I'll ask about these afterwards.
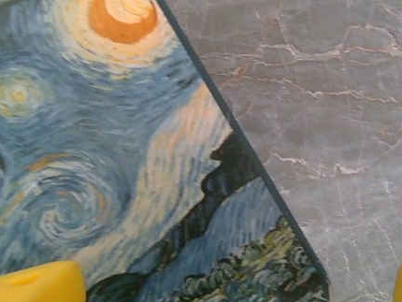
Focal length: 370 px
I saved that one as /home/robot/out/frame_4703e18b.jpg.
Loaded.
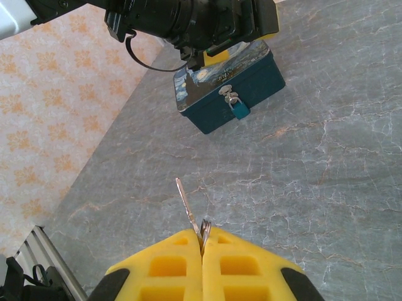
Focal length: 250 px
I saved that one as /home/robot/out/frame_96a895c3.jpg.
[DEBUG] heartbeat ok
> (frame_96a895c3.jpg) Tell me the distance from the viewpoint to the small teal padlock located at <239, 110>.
41.1cm
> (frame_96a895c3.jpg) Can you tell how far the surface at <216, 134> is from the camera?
44.1cm
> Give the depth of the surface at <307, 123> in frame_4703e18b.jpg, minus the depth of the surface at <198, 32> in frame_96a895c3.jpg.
-9.1cm
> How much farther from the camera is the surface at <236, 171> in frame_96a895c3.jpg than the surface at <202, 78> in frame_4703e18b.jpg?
26.2cm
